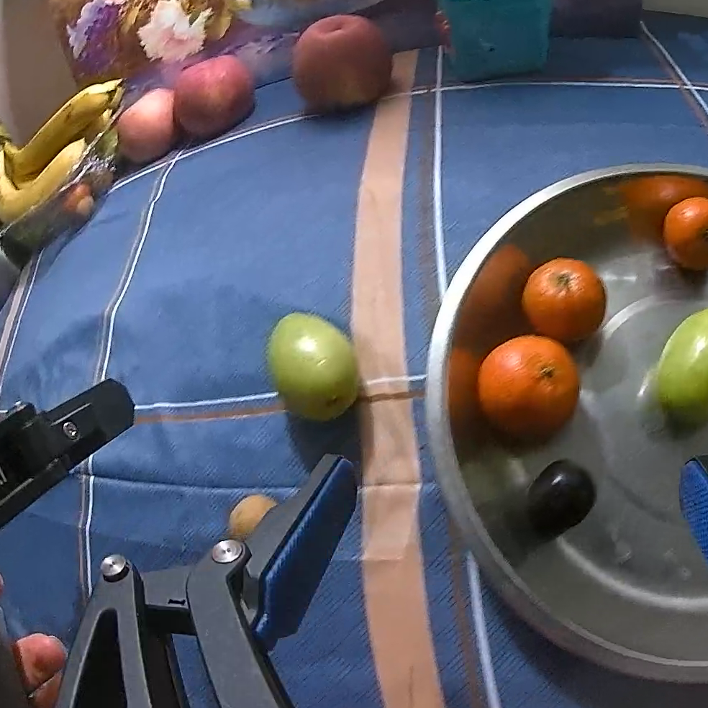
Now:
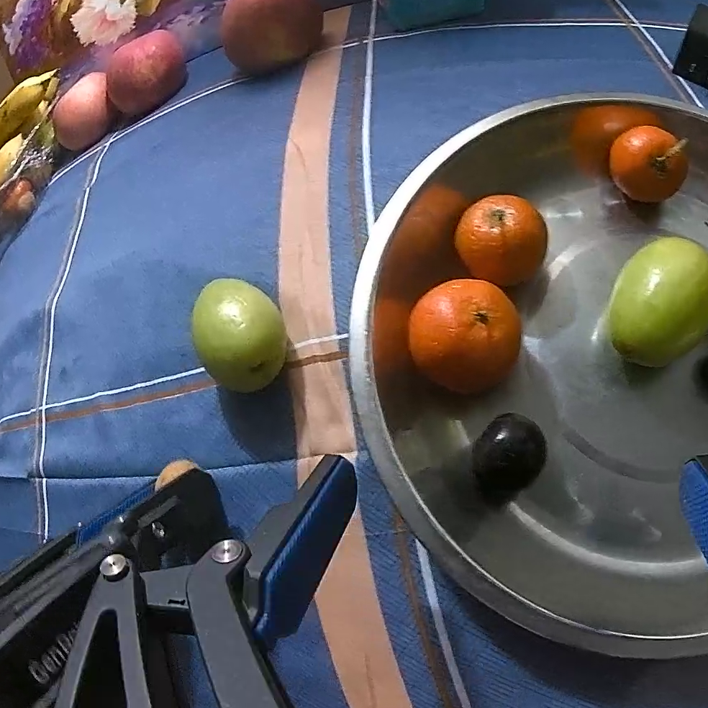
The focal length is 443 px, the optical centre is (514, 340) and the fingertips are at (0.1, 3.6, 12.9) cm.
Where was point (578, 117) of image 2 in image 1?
[636, 186]
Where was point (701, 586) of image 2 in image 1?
out of view
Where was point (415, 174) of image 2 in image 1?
[489, 234]
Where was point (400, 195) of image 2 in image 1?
[475, 253]
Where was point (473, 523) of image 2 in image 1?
[525, 554]
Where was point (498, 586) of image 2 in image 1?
[545, 608]
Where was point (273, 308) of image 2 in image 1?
[348, 347]
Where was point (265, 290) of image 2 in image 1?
[340, 327]
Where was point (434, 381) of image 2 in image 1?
[499, 428]
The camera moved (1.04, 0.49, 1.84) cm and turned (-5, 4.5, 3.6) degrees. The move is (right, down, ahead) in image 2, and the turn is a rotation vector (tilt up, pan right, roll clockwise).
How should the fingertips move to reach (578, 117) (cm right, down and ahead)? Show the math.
Match in image 1: (636, 186)
Lens distortion: too large to triangulate
Depth by eye: about 18.6 cm
Right of the camera: about 3.0 cm
Down from the camera: about -10.4 cm
From the fingertips = (right, down, depth) - fingertips = (3.0, -10.4, 18.6) - (0.1, 3.6, 12.9) = (2.9, -14.0, 5.7) cm
Between the fingers? no
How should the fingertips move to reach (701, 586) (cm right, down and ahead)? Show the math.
Match in image 1: out of view, so can't triangulate
Depth by eye: about 13.1 cm
Right of the camera: about 6.7 cm
Down from the camera: about 8.9 cm
From the fingertips = (right, down, depth) - fingertips = (6.7, 8.9, 13.1) - (0.1, 3.6, 12.9) = (6.6, 5.3, 0.2) cm
Between the fingers? no
